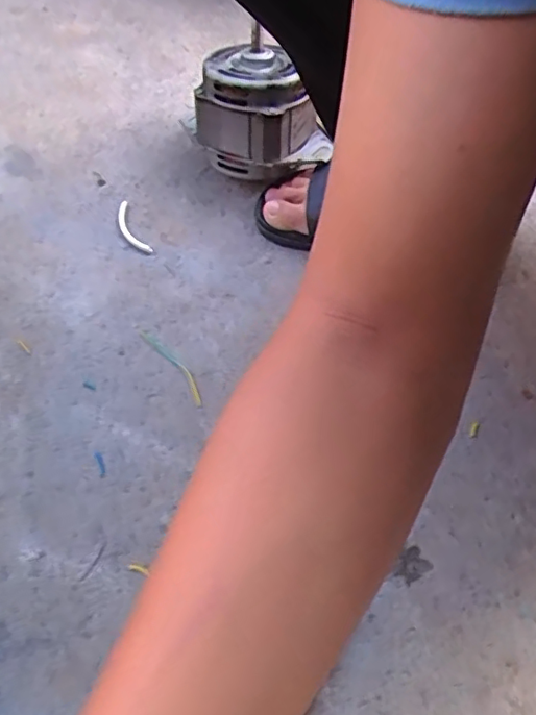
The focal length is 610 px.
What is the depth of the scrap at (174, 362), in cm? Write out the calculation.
Edge pixels: (142, 332), (202, 405)
Physical size: about 8.6 cm
Size in pixels = sqrt((202 - 142)^2 + (405 - 332)^2) = 94 px
Depth = focal length * physical size / size in pixels = 610 * 8.6 / 94 = 55.8 cm
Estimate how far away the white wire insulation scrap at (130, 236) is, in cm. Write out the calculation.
Edge pixels: (122, 201), (151, 255)
Physical size: about 6.4 cm
Size in pixels = sqrt((151 - 122)^2 + (255 - 201)^2) = 61 px
Depth = focal length * physical size / size in pixels = 610 * 6.4 / 61 = 64.0 cm
